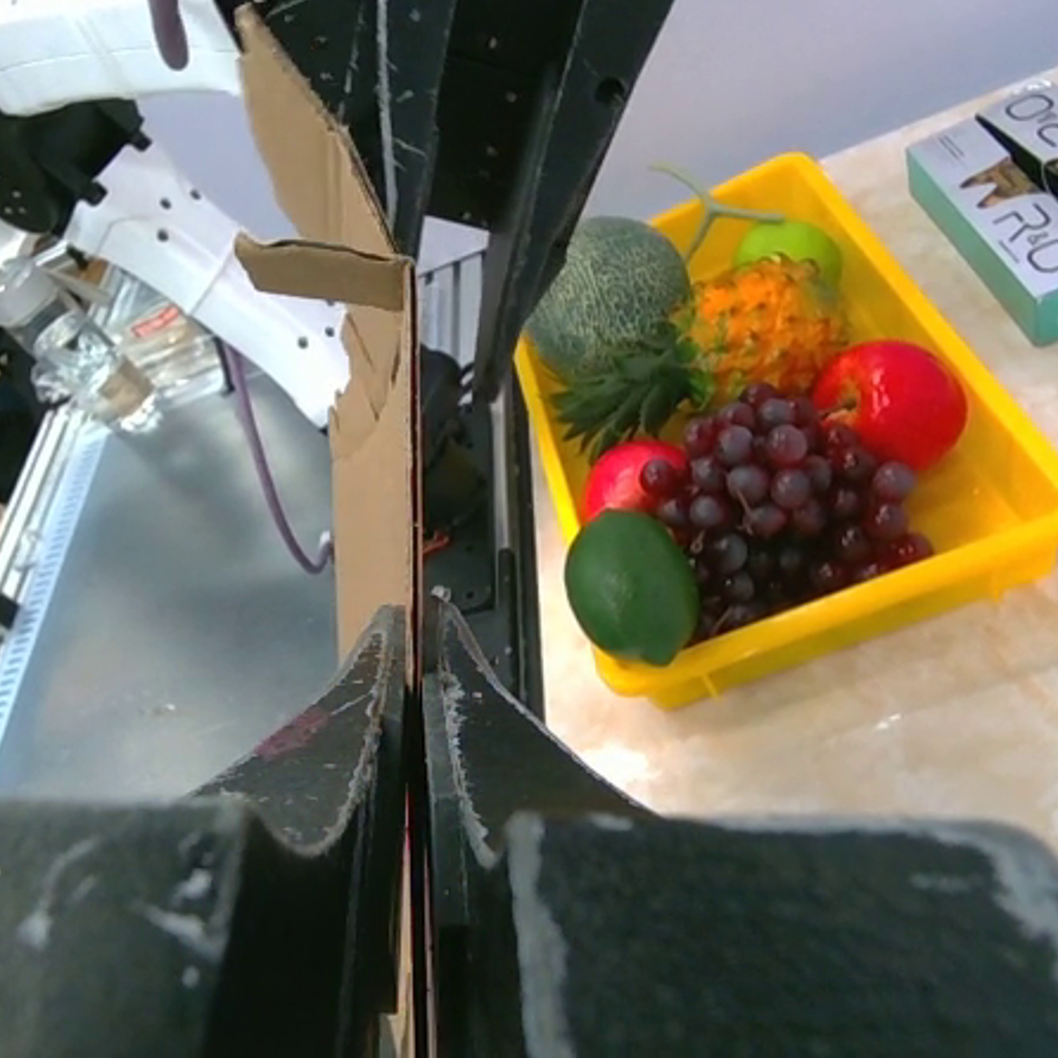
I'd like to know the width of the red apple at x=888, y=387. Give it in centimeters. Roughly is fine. 8
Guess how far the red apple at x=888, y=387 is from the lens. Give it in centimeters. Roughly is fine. 49
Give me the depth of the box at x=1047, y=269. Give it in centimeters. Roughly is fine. 54
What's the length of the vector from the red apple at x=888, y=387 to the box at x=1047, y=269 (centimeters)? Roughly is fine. 15
